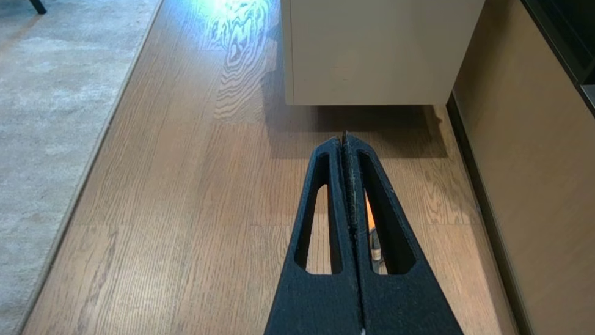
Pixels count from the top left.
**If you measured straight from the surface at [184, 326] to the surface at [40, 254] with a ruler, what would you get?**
35.2 cm

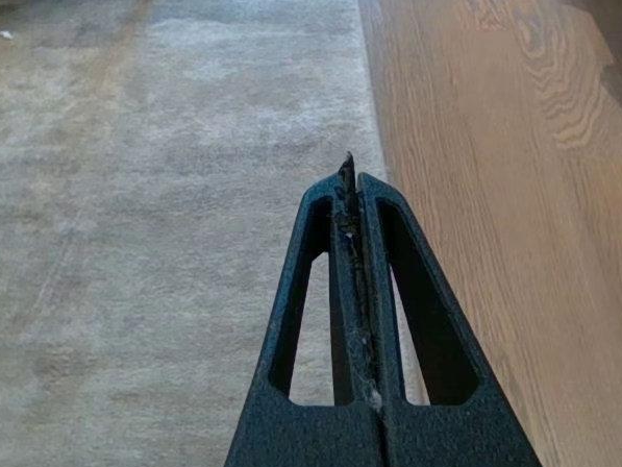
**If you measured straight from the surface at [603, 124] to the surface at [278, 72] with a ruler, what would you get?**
53.6 cm

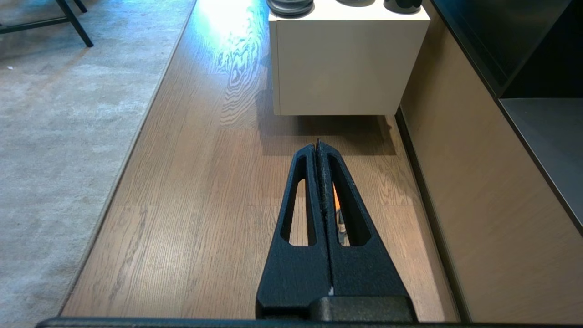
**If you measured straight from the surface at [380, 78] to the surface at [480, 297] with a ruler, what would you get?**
57.6 cm

